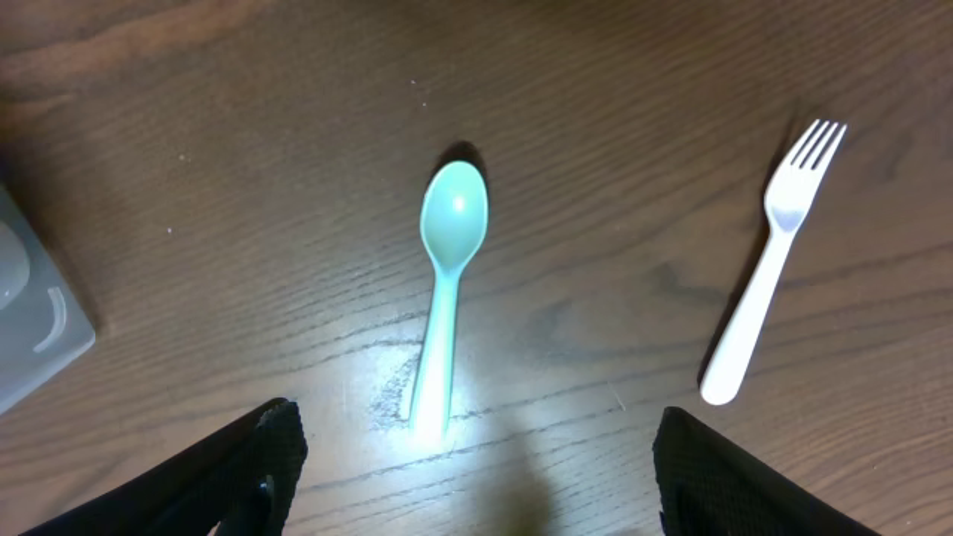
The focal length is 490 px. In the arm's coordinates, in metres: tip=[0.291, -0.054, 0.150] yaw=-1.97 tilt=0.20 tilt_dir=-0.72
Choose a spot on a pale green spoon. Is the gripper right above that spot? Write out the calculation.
Pale green spoon: at (444, 298)
Where the gripper would land: (454, 264)
Error right in the picture ≈ -0.006 m
Error up in the picture ≈ -0.020 m
Picture right, in the arm's axes = (cos(yaw), sin(yaw)) = (cos(-1.97), sin(-1.97)) = (-0.389, -0.921)
Picture up, in the arm's axes = (-sin(yaw), cos(yaw)) = (0.921, -0.389)
Move = error right × picture right + error up × picture up = -0.006 × (-0.389, -0.921) + (-0.020) × (0.921, -0.389) = (-0.016, 0.013) m
New position = tip + move = (0.291, -0.054) + (-0.016, 0.013) = (0.275, -0.041) m
Distance to move = √((-0.016)² + 0.013²) = 0.021 m
Lined up (within 0.02 m)? 0.021 ≥ 0.02, so no
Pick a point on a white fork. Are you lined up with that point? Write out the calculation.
White fork: at (767, 276)
Where the gripper would land: (454, 264)
Error right in the picture ≈ 0.165 m
Error up in the picture ≈ -0.010 m
Picture right, in the arm's axes = (cos(yaw), sin(yaw)) = (cos(-1.97), sin(-1.97)) = (-0.389, -0.921)
Picture up, in the arm's axes = (-sin(yaw), cos(yaw)) = (0.921, -0.389)
Move = error right × picture right + error up × picture up = 0.165 × (-0.389, -0.921) + (-0.010) × (0.921, -0.389) = (-0.073, -0.148) m
New position = tip + move = (0.291, -0.054) + (-0.073, -0.148) = (0.218, -0.202) m
Distance to move = √((-0.073)² + (-0.148)²) = 0.165 m
Lined up (within 0.02 m)? 0.165 ≥ 0.02, so no
